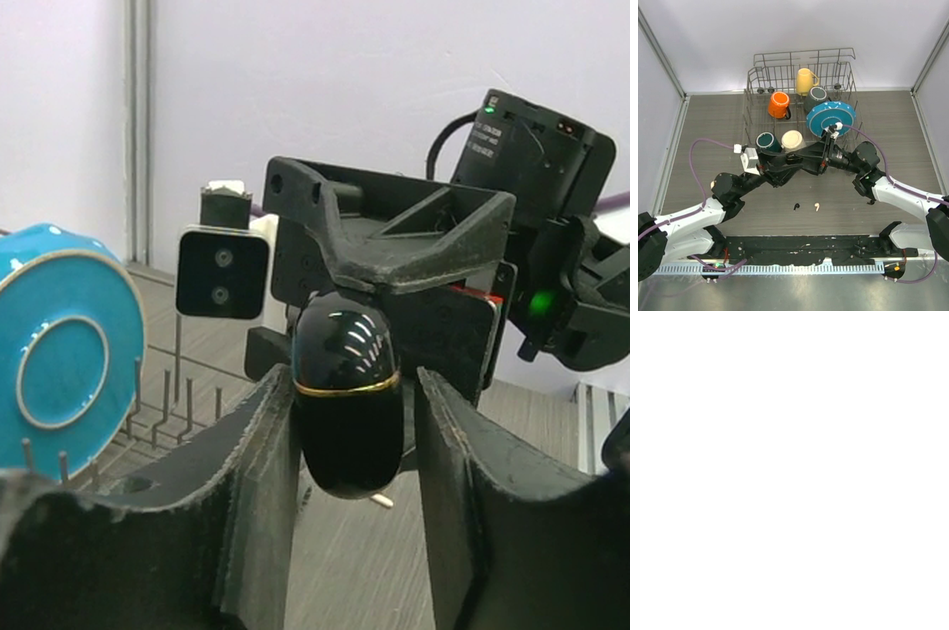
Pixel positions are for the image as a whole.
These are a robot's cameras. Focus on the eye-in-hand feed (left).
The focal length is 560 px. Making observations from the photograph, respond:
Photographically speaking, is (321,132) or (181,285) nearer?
(181,285)

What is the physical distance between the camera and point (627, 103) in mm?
614

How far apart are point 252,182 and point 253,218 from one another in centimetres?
59.7

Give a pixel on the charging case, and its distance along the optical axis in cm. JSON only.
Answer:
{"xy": [345, 420], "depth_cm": 11.5}

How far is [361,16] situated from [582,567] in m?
0.772

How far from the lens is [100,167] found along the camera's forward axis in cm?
85.1

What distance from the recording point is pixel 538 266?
0.931 feet

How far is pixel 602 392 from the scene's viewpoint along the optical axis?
2.409 feet

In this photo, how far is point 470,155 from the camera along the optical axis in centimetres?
26.3

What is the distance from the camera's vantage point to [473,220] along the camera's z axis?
0.158 meters

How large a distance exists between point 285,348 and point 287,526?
11.0cm

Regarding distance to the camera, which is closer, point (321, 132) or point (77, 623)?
point (77, 623)

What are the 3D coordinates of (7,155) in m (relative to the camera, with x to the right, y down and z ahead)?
(-0.371, -0.194, 0.710)

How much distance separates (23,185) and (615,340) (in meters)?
0.724

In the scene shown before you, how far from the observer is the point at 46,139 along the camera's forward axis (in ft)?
2.470

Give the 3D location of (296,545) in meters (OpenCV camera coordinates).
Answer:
(-0.015, 0.187, 0.456)

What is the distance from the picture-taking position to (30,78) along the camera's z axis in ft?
2.315
